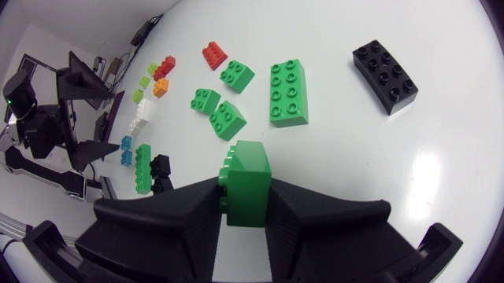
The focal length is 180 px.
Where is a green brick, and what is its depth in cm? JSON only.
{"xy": [246, 177], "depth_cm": 7.9}
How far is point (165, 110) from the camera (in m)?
0.33
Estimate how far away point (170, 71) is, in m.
0.38
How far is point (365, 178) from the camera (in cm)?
11.4
